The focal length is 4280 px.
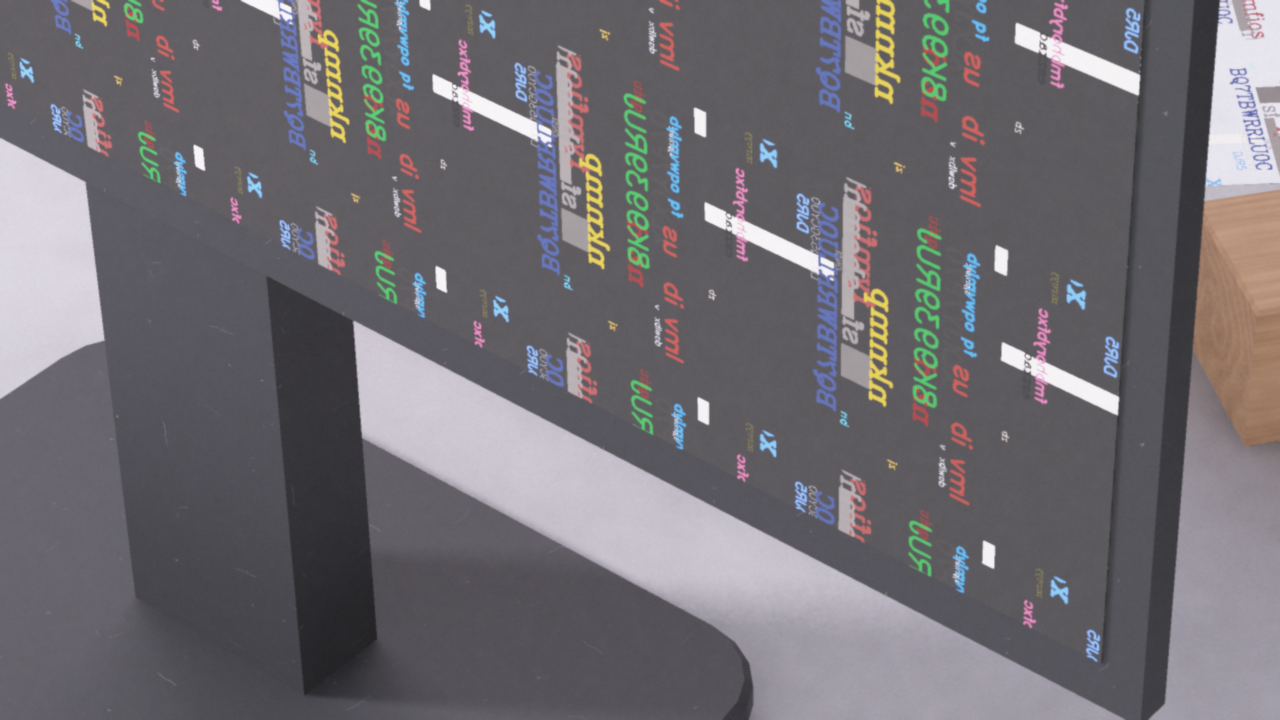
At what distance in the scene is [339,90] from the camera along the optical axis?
84.6 centimetres

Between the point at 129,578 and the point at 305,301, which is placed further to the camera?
the point at 129,578

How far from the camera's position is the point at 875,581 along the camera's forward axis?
813mm

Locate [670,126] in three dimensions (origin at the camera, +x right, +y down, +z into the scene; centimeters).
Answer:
(0.6, -4.3, 78.5)

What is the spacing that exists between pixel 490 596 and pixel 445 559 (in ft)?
0.058

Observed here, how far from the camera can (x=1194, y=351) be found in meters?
1.097

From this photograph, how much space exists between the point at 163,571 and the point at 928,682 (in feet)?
0.594

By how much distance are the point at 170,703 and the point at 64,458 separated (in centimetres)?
9.6

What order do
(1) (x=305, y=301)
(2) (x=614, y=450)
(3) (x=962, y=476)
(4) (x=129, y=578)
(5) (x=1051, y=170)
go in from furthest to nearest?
(4) (x=129, y=578), (1) (x=305, y=301), (2) (x=614, y=450), (3) (x=962, y=476), (5) (x=1051, y=170)

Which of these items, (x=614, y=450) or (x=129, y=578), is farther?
(x=129, y=578)

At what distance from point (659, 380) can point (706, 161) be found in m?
0.059

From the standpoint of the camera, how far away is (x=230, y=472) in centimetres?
96.1

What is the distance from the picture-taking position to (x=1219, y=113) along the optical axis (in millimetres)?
1183

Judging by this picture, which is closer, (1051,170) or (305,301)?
(1051,170)

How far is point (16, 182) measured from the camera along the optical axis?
45.96 inches

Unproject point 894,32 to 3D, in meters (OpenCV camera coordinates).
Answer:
(0.044, -0.056, 0.734)

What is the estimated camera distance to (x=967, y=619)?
80.0 centimetres

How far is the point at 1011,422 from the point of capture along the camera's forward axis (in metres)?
0.764

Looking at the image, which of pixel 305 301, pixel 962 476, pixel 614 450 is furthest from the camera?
pixel 305 301

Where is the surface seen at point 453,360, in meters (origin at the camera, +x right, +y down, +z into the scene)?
(-0.038, 0.000, 0.867)

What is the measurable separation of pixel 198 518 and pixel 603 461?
128mm

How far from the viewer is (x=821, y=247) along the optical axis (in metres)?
0.774

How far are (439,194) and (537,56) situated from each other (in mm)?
52
